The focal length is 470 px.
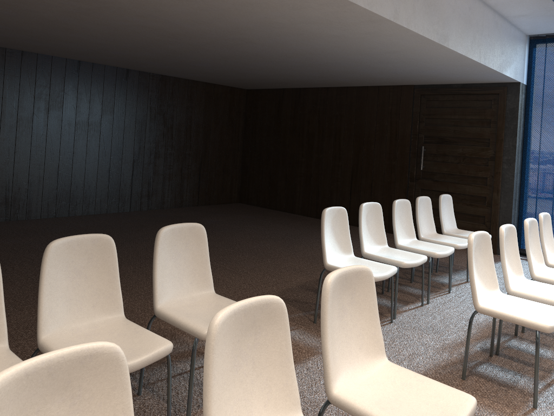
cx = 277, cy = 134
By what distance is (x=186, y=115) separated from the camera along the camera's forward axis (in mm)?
9094

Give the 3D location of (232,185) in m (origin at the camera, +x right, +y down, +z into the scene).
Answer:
(-0.94, 1.08, 10.09)

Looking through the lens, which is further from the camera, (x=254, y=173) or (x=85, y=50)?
(x=254, y=173)

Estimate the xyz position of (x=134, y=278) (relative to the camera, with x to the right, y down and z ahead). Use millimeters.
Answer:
(-1377, 1389, 4597)

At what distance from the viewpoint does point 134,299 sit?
401 centimetres

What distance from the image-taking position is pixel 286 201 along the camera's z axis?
9.37 m

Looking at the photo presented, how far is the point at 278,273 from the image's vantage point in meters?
5.07

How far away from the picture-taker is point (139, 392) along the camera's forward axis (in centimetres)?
257

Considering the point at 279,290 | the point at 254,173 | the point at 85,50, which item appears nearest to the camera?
the point at 279,290

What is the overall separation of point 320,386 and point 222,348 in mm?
1624

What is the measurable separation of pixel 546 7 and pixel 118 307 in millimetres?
5471

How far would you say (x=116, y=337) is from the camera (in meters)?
2.24

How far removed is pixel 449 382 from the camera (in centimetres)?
295

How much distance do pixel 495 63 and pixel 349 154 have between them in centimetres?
321

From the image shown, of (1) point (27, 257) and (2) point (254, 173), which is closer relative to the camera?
(1) point (27, 257)

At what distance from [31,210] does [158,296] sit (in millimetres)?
5359

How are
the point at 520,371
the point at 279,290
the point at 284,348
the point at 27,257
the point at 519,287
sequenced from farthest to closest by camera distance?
the point at 27,257
the point at 279,290
the point at 519,287
the point at 520,371
the point at 284,348

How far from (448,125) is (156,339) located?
6169 millimetres

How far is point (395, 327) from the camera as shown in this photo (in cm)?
378

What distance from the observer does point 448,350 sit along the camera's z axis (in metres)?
3.42

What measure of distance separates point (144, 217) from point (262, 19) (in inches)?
191

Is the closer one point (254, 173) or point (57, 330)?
point (57, 330)

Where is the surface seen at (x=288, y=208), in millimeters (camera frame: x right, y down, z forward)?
(218, 1457, 9329)
